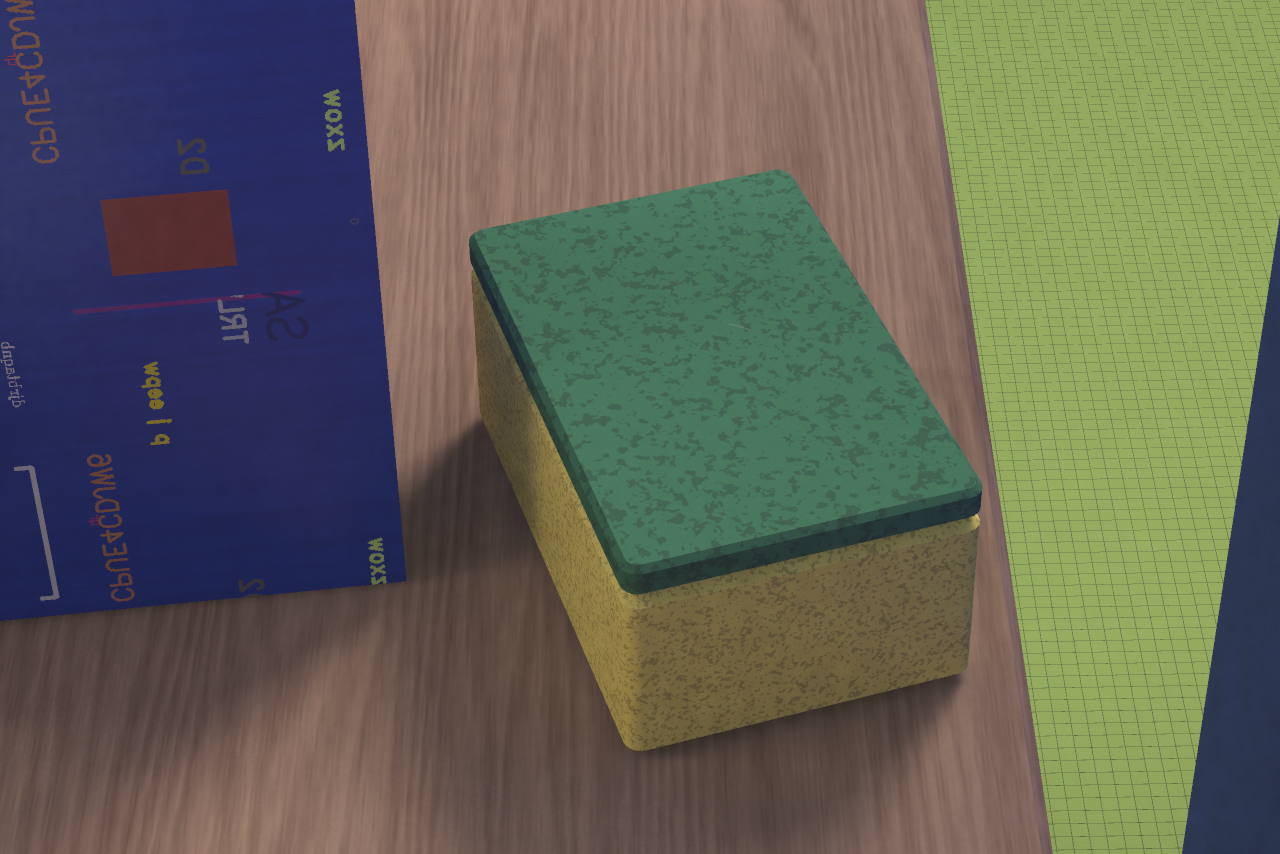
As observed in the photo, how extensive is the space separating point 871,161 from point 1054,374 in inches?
56.45

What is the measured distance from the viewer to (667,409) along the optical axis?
1.531ft

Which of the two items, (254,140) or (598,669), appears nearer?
(254,140)

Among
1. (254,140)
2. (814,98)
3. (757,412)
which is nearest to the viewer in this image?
(254,140)

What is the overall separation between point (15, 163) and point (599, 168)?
6.79 inches

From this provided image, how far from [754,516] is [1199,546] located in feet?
4.799

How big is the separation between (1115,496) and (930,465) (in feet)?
4.838

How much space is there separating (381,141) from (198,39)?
6.66 inches

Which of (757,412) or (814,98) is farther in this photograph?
(814,98)

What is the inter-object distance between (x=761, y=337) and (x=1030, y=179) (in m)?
1.715

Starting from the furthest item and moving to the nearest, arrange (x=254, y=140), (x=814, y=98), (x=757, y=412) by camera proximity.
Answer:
(x=814, y=98)
(x=757, y=412)
(x=254, y=140)

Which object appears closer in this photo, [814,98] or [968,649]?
[968,649]

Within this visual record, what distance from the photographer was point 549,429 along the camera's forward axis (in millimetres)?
470

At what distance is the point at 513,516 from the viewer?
509 mm

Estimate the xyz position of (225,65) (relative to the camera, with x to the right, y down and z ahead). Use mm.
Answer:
(-59, -51, 427)

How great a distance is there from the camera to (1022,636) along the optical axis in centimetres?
181.3

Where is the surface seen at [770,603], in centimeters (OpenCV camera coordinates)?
(2.0, 2.7, 45.2)

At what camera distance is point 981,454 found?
519 millimetres

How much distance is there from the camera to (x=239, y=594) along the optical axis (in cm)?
49.3

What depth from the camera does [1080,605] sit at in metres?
1.833

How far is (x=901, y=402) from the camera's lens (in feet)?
1.532

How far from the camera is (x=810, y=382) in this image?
0.471 m

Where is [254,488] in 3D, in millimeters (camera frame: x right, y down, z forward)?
(-61, 10, 479)
